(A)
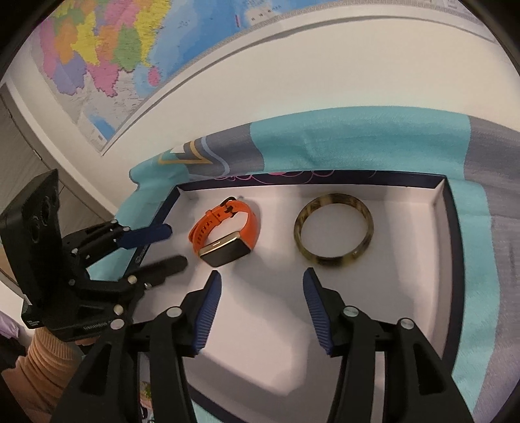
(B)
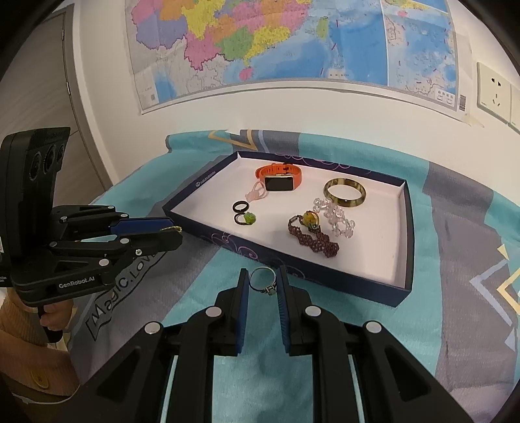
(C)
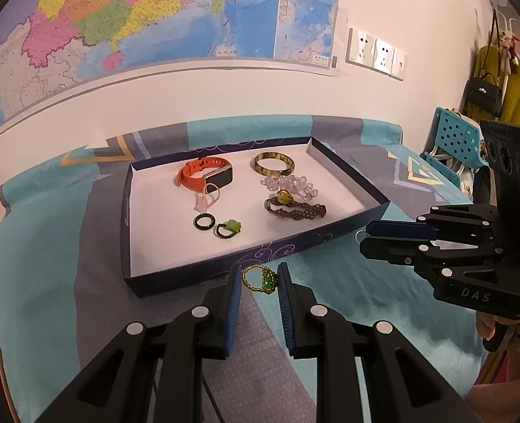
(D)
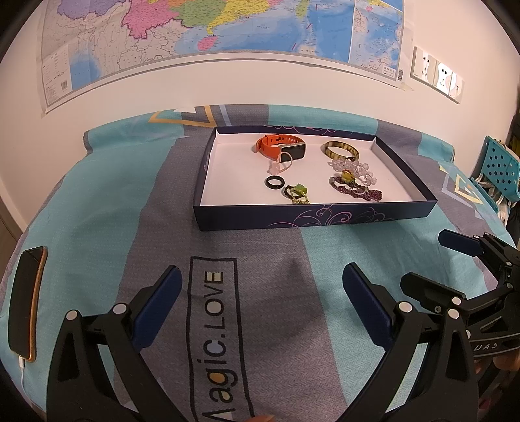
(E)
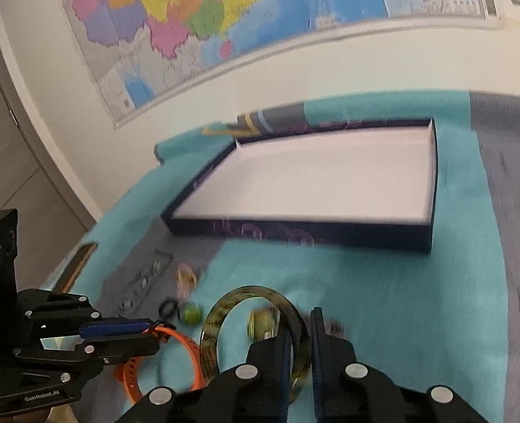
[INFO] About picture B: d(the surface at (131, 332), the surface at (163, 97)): 631mm.
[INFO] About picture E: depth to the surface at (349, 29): 320mm.
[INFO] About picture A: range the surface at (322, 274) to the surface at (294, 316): 35mm.
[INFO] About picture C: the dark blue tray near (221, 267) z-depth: 173mm.
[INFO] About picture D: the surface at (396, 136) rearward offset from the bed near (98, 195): 176mm.
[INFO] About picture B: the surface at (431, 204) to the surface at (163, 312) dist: 381mm.
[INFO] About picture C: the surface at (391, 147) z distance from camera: 470mm.
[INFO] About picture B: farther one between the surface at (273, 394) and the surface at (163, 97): The surface at (163, 97).
